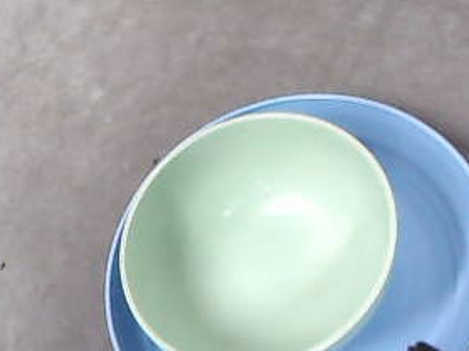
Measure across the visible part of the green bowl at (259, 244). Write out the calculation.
Real span ≈ 13.2 cm
Edge pixels: (123, 242), (395, 242)
Span in pixels = 395 - 123 = 272 px
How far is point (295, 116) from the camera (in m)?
0.378
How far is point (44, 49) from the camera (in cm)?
57.4
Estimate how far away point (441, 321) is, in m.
0.355
